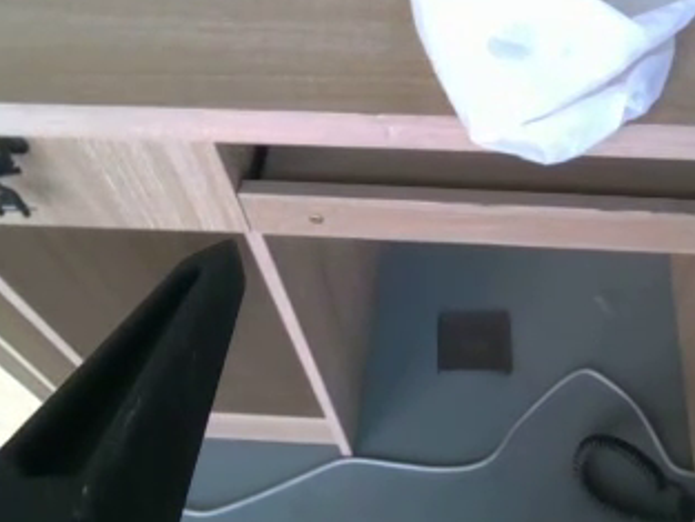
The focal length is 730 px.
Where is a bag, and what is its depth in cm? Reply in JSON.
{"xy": [551, 52], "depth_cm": 35.4}
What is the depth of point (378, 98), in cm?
43.7
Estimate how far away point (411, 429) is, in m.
1.032
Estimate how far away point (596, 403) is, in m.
1.048
